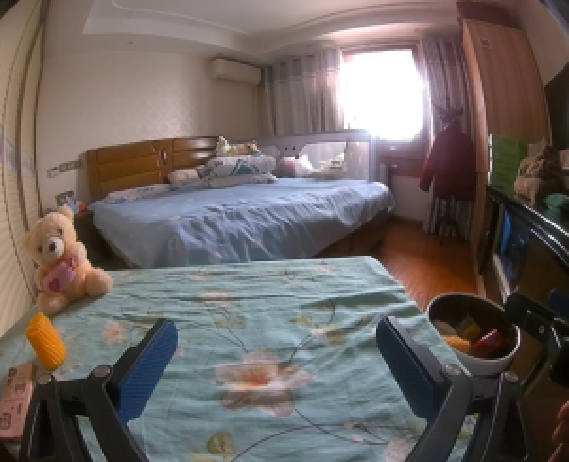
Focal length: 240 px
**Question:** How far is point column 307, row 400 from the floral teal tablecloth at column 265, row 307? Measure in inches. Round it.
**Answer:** 7

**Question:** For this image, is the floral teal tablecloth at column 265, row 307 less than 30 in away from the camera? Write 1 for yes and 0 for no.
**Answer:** 1

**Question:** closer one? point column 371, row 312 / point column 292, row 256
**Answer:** point column 371, row 312

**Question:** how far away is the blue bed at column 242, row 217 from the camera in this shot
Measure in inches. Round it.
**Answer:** 29

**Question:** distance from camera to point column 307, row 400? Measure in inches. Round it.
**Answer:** 8

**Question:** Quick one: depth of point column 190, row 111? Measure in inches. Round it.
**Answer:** 100

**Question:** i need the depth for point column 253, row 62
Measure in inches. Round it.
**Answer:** 112

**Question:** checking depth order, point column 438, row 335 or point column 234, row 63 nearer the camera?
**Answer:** point column 438, row 335

